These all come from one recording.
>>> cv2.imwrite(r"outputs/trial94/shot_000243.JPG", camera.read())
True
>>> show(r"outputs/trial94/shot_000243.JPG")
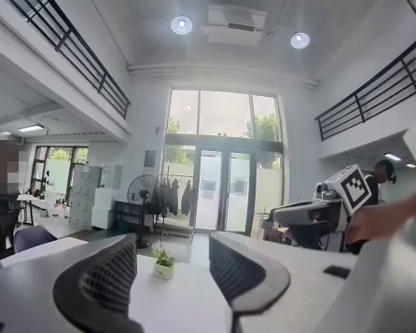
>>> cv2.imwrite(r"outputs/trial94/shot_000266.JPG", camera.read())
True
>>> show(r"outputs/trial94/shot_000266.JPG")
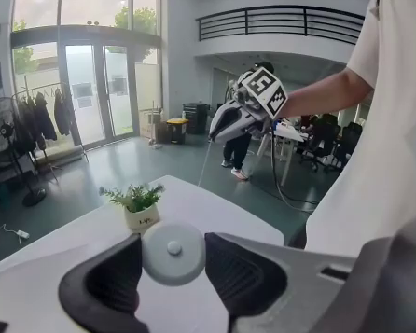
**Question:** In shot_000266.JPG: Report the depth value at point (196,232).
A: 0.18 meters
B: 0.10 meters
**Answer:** B: 0.10 meters

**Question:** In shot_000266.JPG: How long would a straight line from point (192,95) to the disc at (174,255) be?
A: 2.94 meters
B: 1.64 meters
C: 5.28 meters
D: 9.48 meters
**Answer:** C: 5.28 meters

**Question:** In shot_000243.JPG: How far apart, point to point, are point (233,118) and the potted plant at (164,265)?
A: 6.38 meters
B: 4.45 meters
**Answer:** B: 4.45 meters

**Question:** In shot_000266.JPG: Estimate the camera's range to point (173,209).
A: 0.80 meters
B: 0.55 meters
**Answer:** B: 0.55 meters

